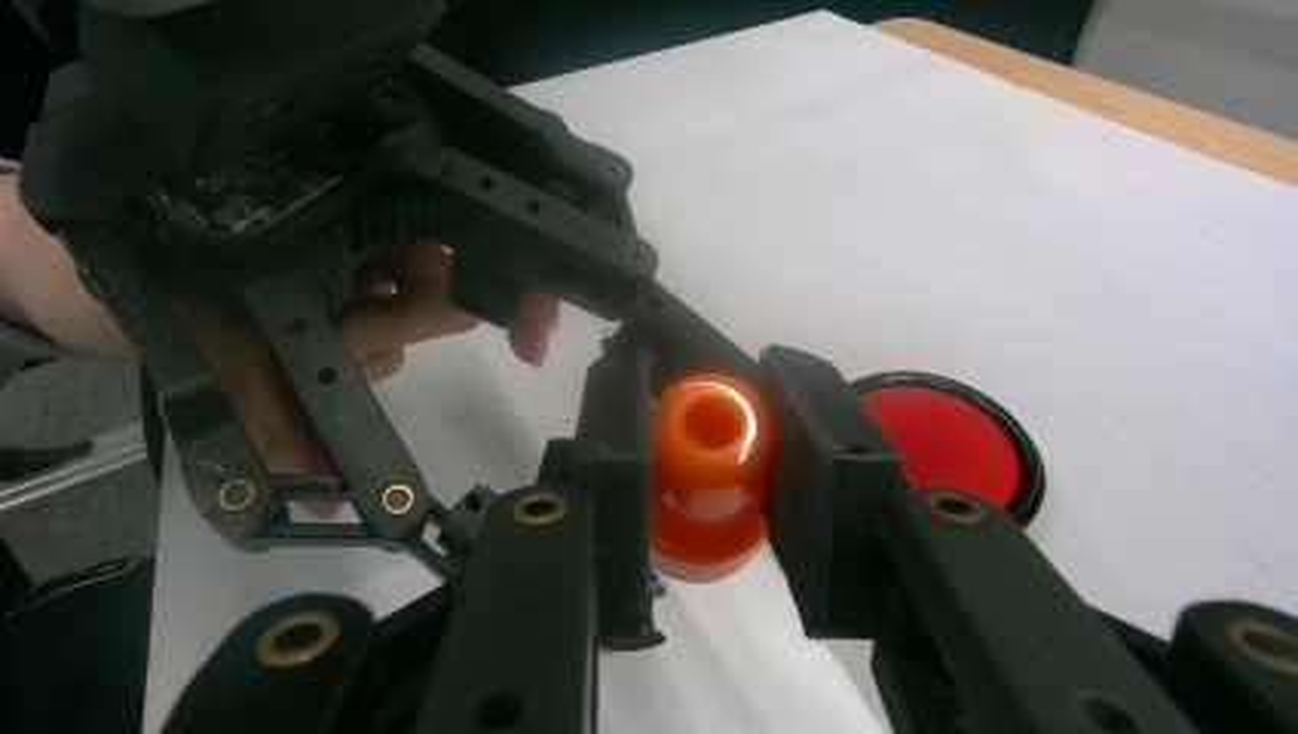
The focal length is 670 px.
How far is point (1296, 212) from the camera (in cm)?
30.2
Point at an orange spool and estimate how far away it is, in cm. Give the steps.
Pixel: (714, 435)
Edge pixels: (713, 374), (713, 579)
Apparent size = 579 - 374 = 205 px
True size ≈ 3.0 cm
Distance from the camera = focal length · true size / apparent size = 670 · 3.0 / 205 = 9.8 cm
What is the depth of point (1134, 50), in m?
1.391
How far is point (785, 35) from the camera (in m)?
0.503
